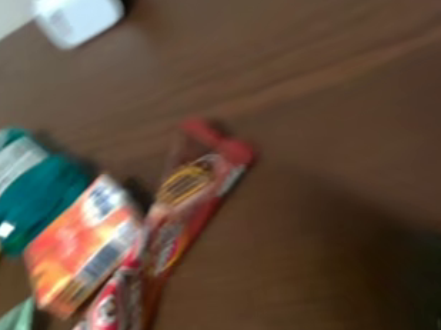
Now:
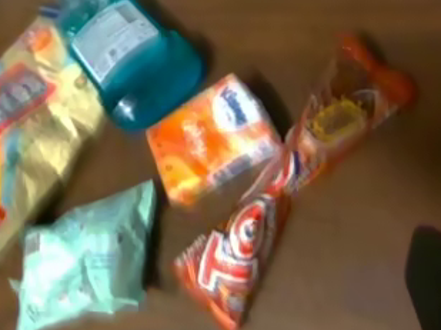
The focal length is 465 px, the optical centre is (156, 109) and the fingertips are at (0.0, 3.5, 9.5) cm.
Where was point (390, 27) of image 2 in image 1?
[233, 110]
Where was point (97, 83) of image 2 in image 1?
out of view
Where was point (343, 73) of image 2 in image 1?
[189, 147]
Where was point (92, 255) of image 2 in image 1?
out of view
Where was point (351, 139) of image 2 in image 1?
[200, 198]
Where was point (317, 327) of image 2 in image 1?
out of view
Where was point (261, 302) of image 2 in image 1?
out of view
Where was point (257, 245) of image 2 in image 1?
[120, 328]
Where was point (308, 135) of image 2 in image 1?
[161, 203]
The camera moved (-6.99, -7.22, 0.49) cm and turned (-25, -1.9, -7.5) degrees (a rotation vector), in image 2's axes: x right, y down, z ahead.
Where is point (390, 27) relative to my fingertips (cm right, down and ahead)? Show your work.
In image 1: (233, 110)
Lens distortion: small
With the camera's turn undone = (233, 110) rotated by (25, 1.9, 7.5) degrees = (271, -94)
Parallax in y = -94 - 27 = -121 px
Pixels from centre = -94 - 109 = -203 px
Depth = (focal length * move down - pixels from centre * move ahead) / parallax = (465 * (-7.22) - (-203) * 0.49) / (-121) = (-3357.3 - (-99.47)) / (-121) = -3257.83 / (-121) = 26.9 cm
Right of the camera = (x - centre x) * depth / focal length = (390 - 156) * 26.9 / 465 = 13.5 cm
Down from the camera = (y - centre y) * depth / focal length = (27 - 109) * 26.9 / 465 = -4.7 cm
Offset = (right, down, depth) - fingertips = (13.5, -4.7, 26.9) - (0.0, 3.5, 9.5) = (13.5, -8.2, 17.4) cm
Between the fingers? no
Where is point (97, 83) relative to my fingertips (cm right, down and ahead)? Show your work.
In image 1: out of view, so can't triangulate
Estimated depth: about 33.3 cm
Right of the camera = (x - centre x) * depth / focal length = (97 - 156) * 33.3 / 465 = -4.2 cm
Down from the camera = (y - centre y) * depth / focal length = (83 - 109) * 33.3 / 465 = -1.9 cm
Offset = (right, down, depth) - fingertips = (-4.2, -1.9, 33.3) - (0.0, 3.5, 9.5) = (-4.2, -5.4, 23.8) cm
Between the fingers? no
